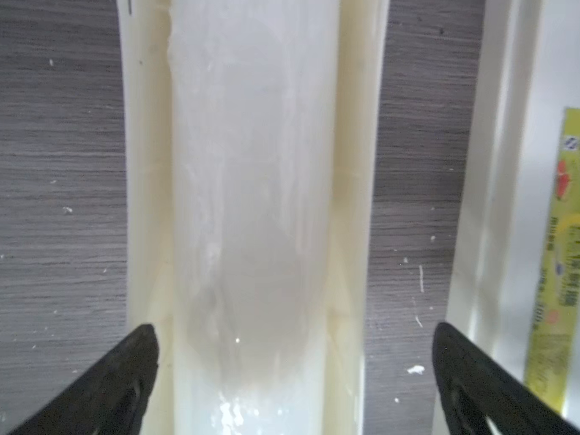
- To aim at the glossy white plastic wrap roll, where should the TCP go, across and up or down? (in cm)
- left by 1.0 cm and up by 9.5 cm
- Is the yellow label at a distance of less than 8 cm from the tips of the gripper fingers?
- no
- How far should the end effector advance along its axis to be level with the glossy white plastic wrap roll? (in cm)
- 4.2 cm
